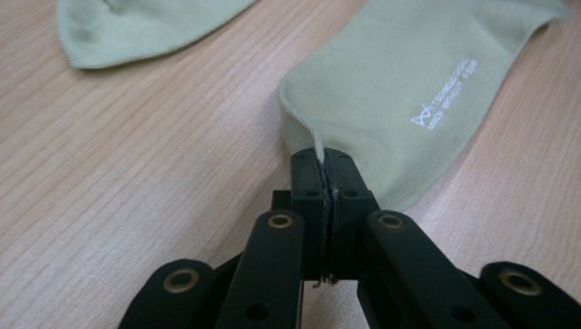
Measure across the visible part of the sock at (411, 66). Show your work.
Actual span ≈ 7.7 cm
Edge pixels: (352, 20), (481, 120)
Span in the image = √((481 − 352)² + (120 − 20)²) = 163 px
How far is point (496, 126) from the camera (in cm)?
13.3
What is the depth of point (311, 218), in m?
0.076
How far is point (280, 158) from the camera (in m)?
0.121
